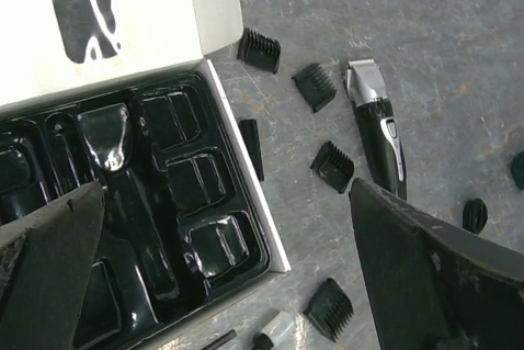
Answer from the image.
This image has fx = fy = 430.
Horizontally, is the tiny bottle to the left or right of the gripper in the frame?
right
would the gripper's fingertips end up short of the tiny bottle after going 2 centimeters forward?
yes
